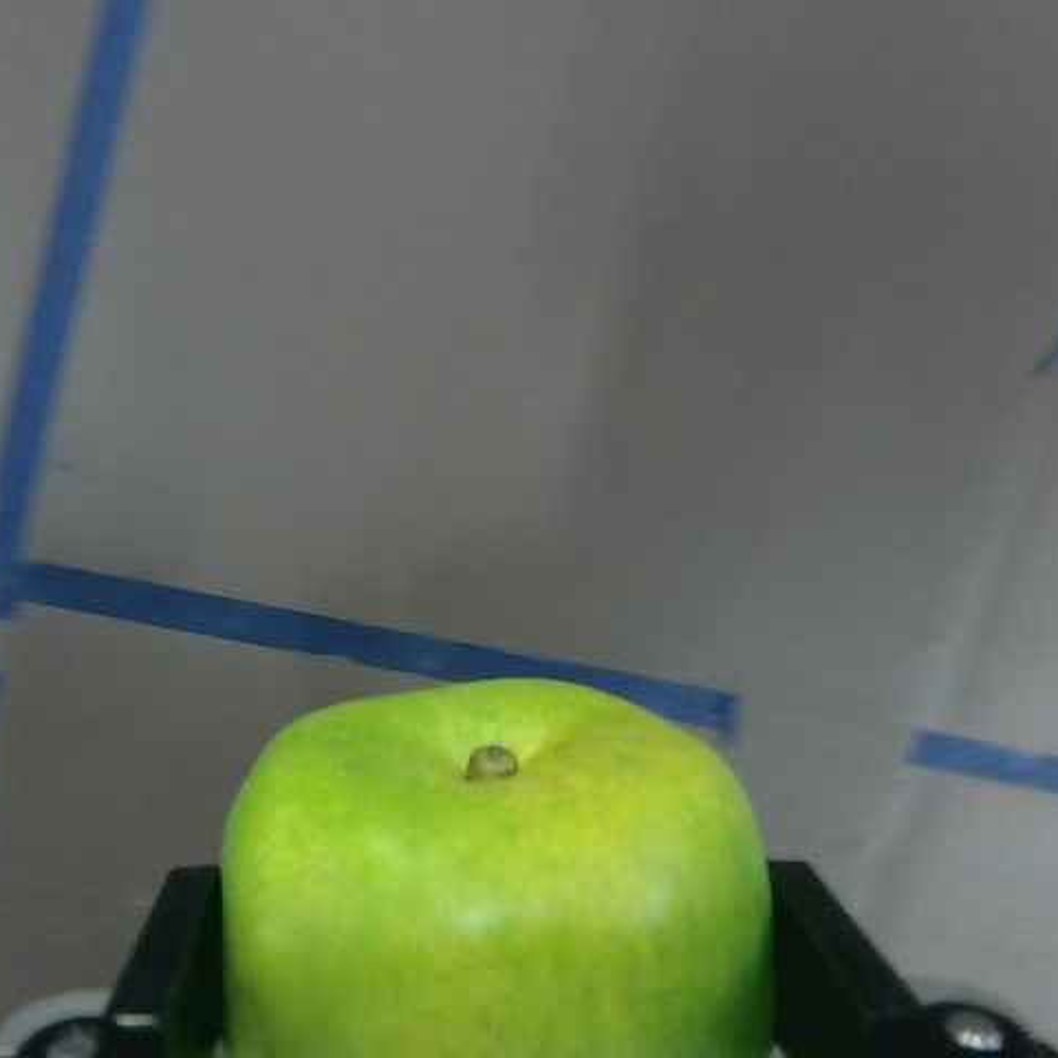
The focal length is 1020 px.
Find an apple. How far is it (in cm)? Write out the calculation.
Location: (490, 869)
Opposite edges: (221, 868), (765, 868)
Size in the image = 765 - 221 = 544 px
Physical size ≈ 7.7 cm
Depth = focal length × physical size / size in the image = 1020 × 7.7 / 544 = 14.4 cm
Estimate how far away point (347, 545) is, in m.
0.224
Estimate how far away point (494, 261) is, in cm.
22.1
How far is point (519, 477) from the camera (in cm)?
22.9
